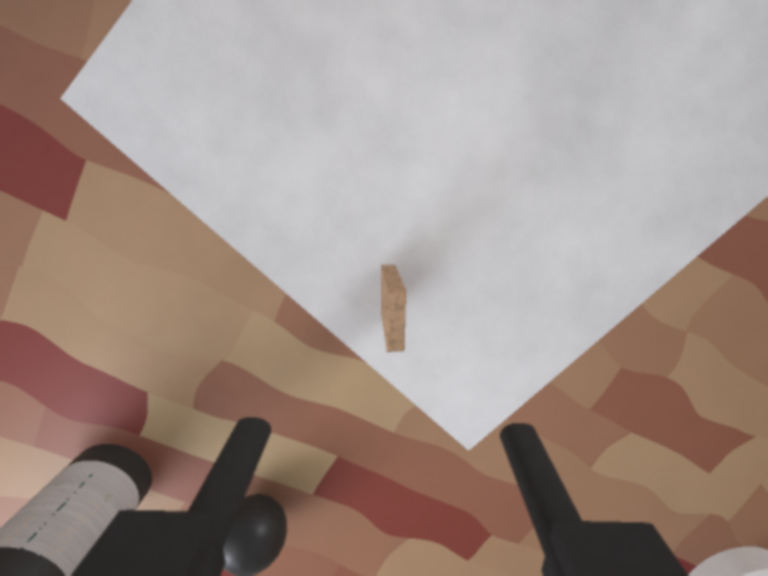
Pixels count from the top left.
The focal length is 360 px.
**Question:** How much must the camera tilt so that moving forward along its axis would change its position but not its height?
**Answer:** Around 74 degrees

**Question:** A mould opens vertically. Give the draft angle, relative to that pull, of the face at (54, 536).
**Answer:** Around 0 degrees

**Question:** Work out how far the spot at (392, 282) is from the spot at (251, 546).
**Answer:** Around 0.175 m

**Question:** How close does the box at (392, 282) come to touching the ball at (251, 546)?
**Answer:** Around 0.139 m

